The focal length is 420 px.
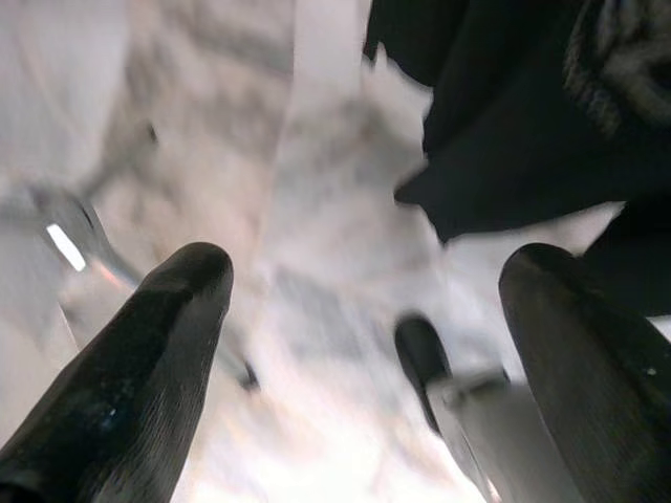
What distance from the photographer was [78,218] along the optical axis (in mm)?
398

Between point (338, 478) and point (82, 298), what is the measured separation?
0.495m

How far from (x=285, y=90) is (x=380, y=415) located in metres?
0.545

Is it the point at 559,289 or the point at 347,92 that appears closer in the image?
the point at 559,289

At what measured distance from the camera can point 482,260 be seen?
0.642 meters

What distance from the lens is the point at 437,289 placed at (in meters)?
0.642

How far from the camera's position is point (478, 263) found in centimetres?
64.2

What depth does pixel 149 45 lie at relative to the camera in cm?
78.1

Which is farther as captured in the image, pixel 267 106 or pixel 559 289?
pixel 267 106

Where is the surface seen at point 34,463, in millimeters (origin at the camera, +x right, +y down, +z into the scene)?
(-46, 32, 64)

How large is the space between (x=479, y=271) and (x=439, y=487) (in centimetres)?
32.4

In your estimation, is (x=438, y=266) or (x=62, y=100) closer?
(x=438, y=266)

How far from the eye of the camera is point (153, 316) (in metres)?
0.068

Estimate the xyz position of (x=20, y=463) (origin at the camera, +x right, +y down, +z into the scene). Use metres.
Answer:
(-0.049, 0.033, 0.065)

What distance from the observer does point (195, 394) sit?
7.9cm

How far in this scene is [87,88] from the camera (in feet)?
2.589

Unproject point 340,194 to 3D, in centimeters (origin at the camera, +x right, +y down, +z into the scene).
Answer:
(1.1, -9.6, 67.3)

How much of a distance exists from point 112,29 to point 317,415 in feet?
2.662

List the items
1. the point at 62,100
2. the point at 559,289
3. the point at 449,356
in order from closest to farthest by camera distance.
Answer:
the point at 559,289
the point at 449,356
the point at 62,100

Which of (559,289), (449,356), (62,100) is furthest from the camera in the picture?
(62,100)

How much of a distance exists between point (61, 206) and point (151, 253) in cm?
29.6

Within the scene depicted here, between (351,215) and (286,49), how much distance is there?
1.033ft

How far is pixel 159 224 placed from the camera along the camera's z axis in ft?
2.247
